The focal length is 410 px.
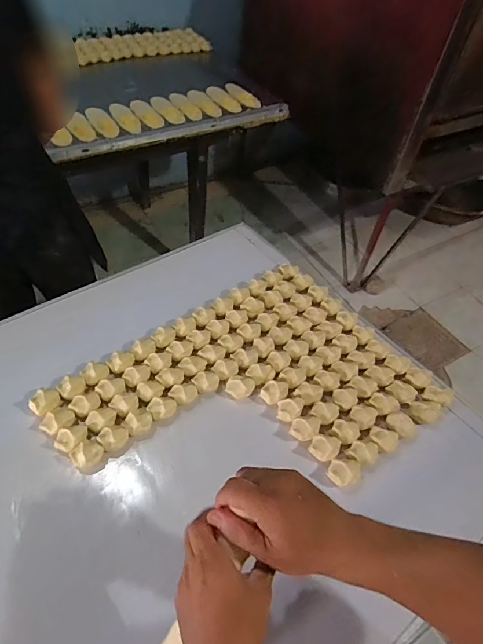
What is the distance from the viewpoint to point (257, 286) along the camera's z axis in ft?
2.832

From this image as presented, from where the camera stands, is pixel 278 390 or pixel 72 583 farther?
pixel 278 390

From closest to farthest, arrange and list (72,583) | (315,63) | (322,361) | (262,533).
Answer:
(262,533), (72,583), (322,361), (315,63)

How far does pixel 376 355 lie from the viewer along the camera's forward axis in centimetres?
77.2

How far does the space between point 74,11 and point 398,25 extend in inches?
49.60

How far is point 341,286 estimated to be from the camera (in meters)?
2.139

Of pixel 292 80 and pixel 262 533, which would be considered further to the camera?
pixel 292 80

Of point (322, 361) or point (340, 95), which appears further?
point (340, 95)

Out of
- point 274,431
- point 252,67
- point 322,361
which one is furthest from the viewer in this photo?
point 252,67

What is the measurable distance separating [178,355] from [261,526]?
1.394 feet

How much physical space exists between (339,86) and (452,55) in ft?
2.557

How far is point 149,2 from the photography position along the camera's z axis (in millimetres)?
1812

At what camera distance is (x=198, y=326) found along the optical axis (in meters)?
0.806

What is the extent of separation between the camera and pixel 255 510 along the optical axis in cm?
36.7

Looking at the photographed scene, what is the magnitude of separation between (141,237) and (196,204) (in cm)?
67.7

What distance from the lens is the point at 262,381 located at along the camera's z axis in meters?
0.726

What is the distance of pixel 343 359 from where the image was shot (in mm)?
778

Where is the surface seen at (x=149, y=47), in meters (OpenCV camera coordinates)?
(-0.388, -1.160, 1.742)

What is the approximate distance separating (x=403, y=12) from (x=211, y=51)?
80.9cm

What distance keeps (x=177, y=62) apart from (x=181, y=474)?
179.8 centimetres

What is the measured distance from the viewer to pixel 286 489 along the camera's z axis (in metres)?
0.381

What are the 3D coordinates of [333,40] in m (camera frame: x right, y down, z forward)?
(0.410, -1.255, 1.841)

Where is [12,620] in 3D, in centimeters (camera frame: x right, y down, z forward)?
(-30.0, 39.2, 54.1)
